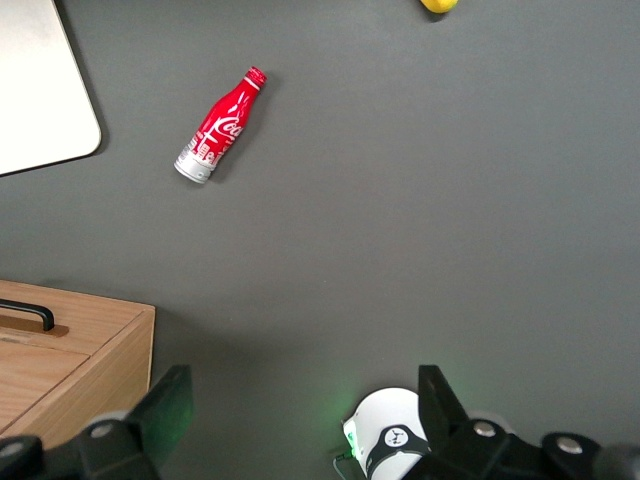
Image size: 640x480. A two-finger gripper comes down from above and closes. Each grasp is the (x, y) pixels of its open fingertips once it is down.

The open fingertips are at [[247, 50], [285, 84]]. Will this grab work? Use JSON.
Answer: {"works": false, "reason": "slips"}

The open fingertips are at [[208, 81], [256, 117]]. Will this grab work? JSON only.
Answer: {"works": false, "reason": "off_balance"}

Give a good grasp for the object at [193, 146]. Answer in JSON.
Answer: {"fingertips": [[205, 109], [245, 139]]}

